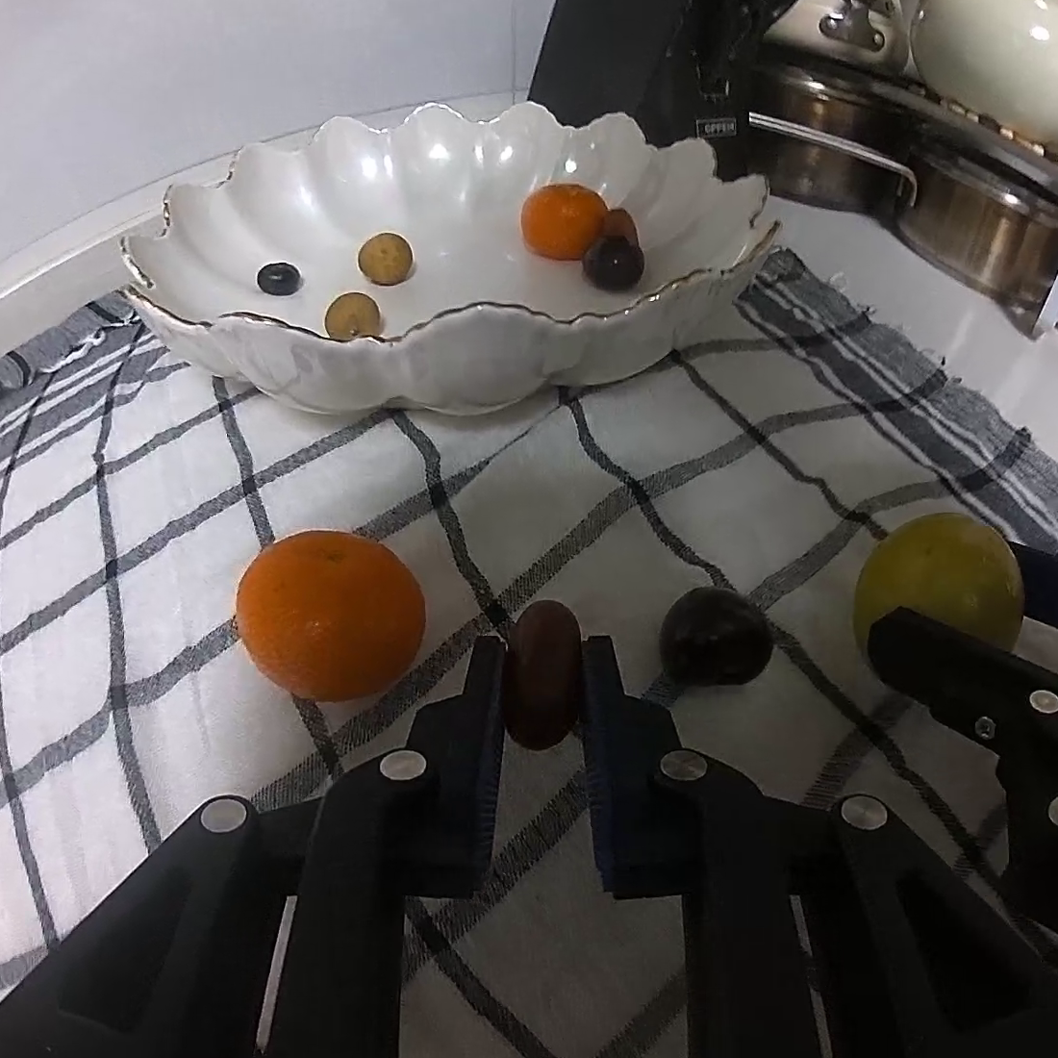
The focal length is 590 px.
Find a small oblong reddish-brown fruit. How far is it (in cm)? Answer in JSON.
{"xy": [541, 684], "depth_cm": 11.4}
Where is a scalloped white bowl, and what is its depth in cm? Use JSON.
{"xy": [453, 350], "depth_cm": 14.8}
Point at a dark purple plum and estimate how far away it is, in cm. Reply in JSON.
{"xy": [715, 636], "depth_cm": 13.8}
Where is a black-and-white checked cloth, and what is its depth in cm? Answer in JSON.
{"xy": [68, 667], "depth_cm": 14.0}
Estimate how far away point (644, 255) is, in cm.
27.3
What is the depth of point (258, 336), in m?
0.138
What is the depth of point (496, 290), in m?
0.268
